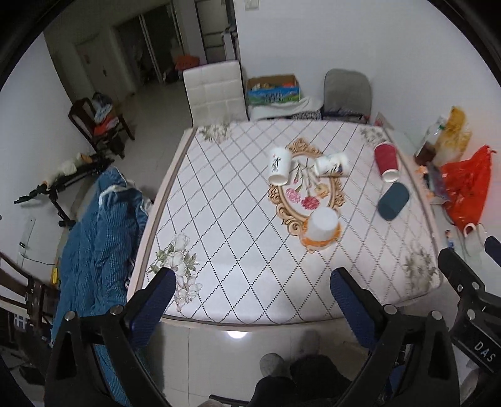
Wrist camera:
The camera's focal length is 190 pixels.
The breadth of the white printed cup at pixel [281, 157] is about 58 millimeters.
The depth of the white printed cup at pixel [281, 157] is 496 millimeters.
